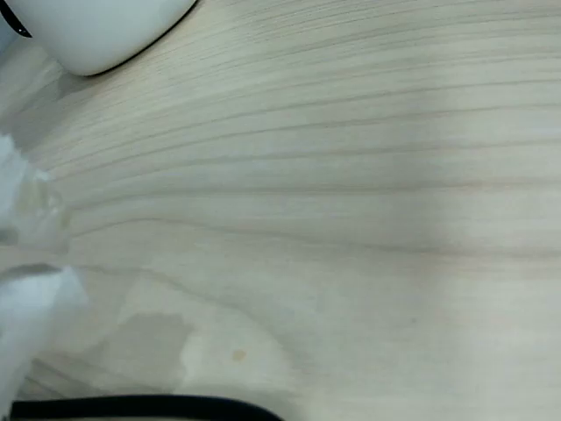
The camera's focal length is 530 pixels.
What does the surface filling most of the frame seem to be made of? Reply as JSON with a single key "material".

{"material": "wood or wood-look laminate"}

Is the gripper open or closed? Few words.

Can't tell from this view

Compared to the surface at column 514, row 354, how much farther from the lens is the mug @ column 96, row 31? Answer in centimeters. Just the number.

10.8

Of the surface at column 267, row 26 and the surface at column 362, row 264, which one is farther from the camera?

surface at column 267, row 26

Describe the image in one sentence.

A close, slightly blurry view of a pale wood-grain surface with a rounded white object with a dark rim, probably a mug, at the top left, crumpled white tissue-like material at the left edge, and a black curved strip at the bottom left.

